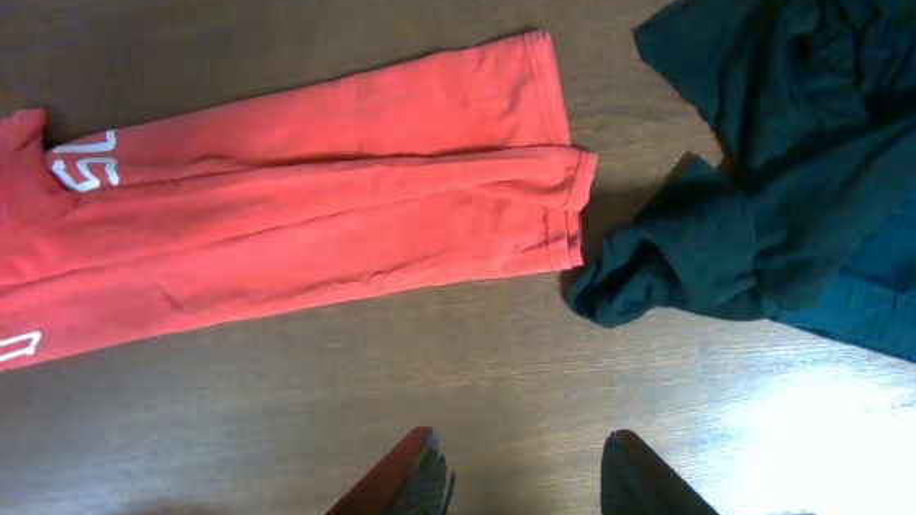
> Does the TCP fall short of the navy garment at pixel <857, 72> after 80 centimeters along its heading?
Nope.
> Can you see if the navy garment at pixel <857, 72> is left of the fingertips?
Nope.
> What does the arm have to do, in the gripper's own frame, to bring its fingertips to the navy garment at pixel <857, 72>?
Right: 22.8 centimeters, then up: 3.8 centimeters, then forward: 30.9 centimeters.
